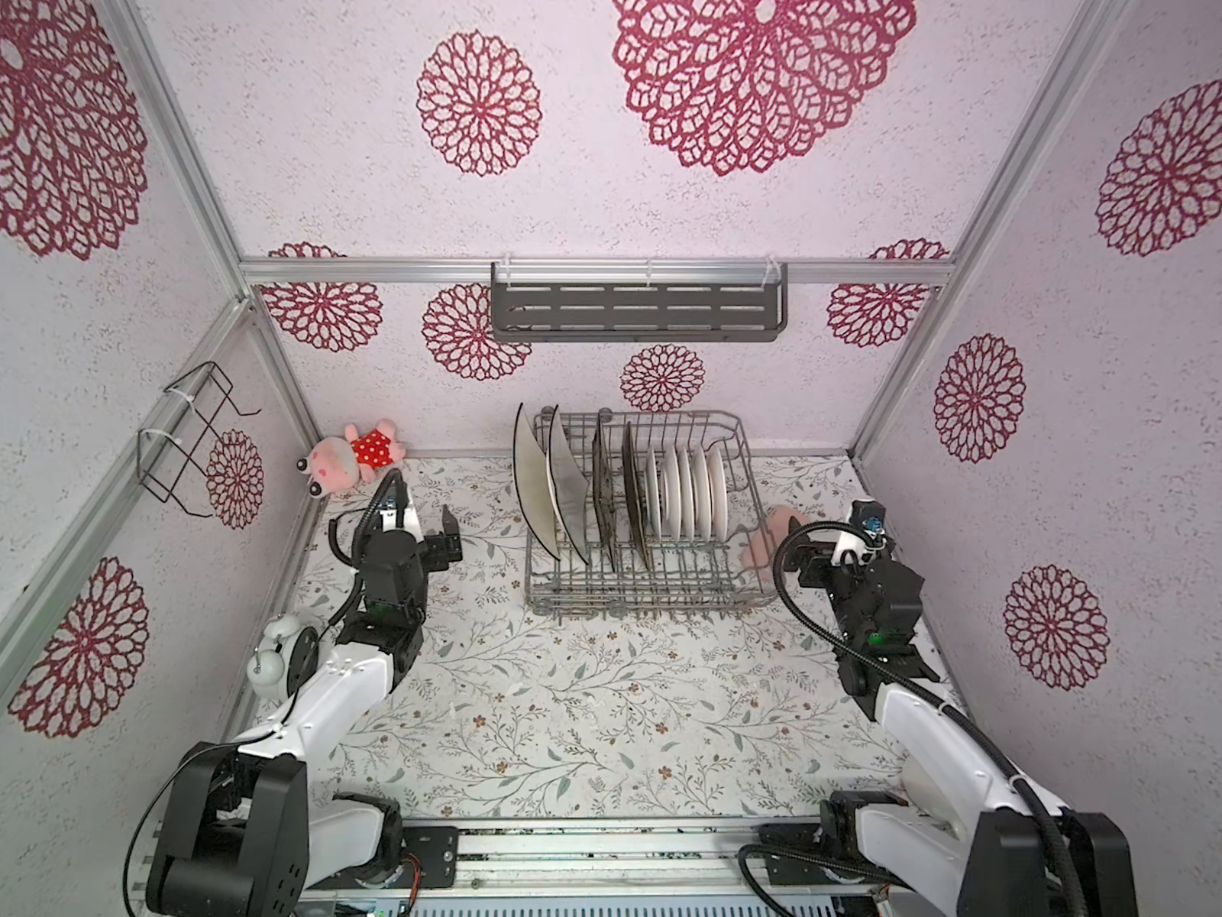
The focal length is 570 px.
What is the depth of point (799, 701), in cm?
89.4
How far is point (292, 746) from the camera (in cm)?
45.5
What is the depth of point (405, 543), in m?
0.654
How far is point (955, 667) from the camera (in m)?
0.981
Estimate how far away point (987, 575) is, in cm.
92.2
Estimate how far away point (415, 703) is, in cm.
89.0
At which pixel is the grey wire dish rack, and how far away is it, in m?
(618, 525), 1.097 m
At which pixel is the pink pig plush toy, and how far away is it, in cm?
(334, 466), 112.1 cm
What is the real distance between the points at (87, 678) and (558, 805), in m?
0.609
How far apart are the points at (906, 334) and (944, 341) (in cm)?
6.6
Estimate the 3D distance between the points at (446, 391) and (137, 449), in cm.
55.2
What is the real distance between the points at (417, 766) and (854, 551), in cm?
67.3
